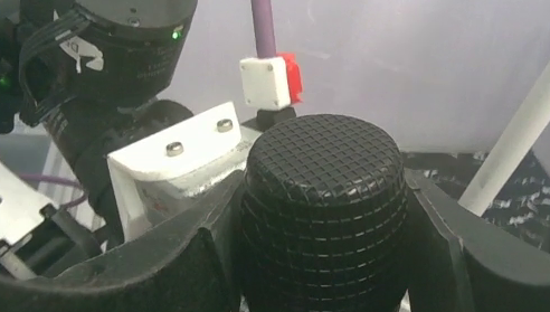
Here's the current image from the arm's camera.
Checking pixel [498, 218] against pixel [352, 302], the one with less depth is pixel [352, 302].
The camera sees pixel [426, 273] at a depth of ten centimetres.
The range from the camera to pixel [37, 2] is twenty-two centimetres.
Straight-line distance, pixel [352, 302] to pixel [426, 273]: two centimetres.
